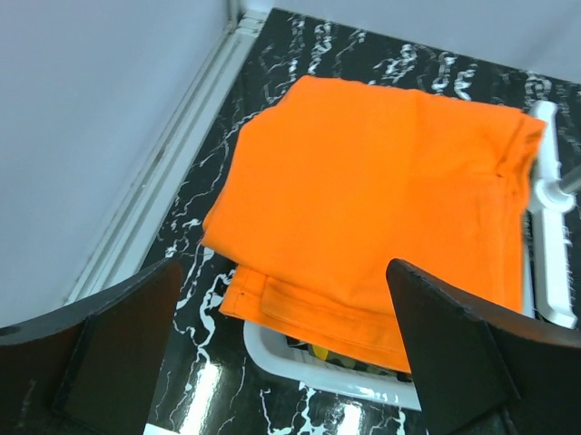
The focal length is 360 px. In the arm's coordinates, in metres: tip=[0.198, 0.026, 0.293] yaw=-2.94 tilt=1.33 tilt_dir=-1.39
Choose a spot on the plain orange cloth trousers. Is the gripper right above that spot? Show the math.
Plain orange cloth trousers: at (354, 176)
Spot straight below the gripper: (276, 333)
Error right in the image ≈ 0.073 m
Error up in the image ≈ 0.149 m
Image right, in the arm's axes = (cos(yaw), sin(yaw)) = (cos(-2.94), sin(-2.94)) = (-0.980, -0.200)
Image up, in the arm's axes = (-sin(yaw), cos(yaw)) = (0.200, -0.980)
Move = error right × image right + error up × image up = 0.073 × (-0.980, -0.200) + 0.149 × (0.200, -0.980) = (-0.042, -0.161) m
New position = tip + move = (0.198, 0.026) + (-0.042, -0.161) = (0.156, -0.135) m
Distance to move = √((-0.042)² + (-0.161)²) = 0.166 m
Lined up (within 0.02 m)? 0.166 ≥ 0.02, so no
